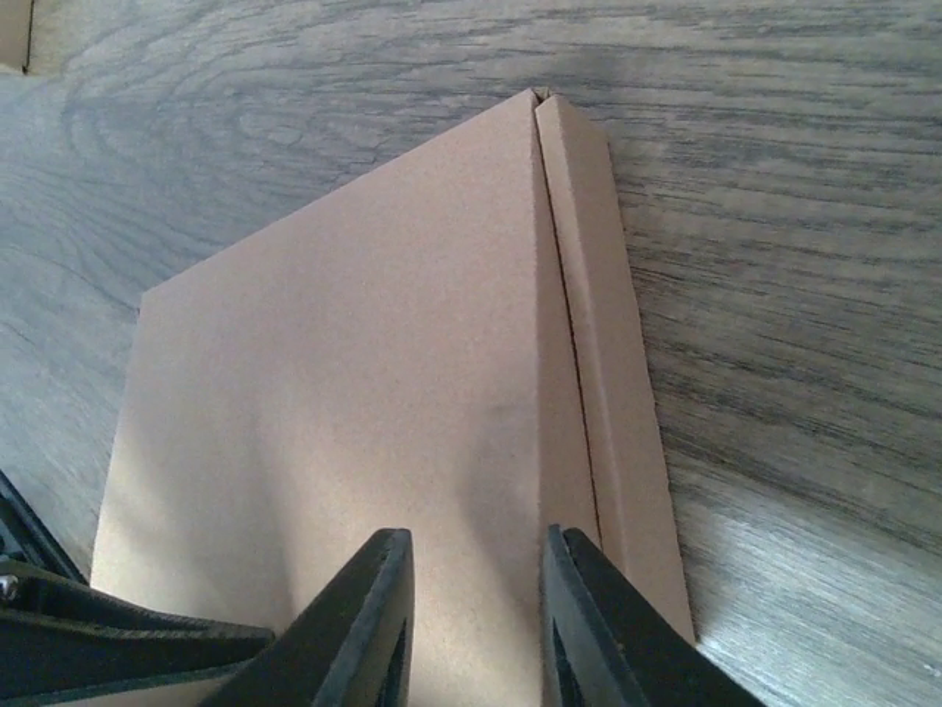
(1) What's the sideways correction so the jaws line up with the box near (414, 357)? No need to be exact.
Solution: Left: 14 millimeters
(2) What's the forward offset of the box near (414, 357) from the fingertips along the tool axis? No need to be exact.
Solution: 45 millimeters
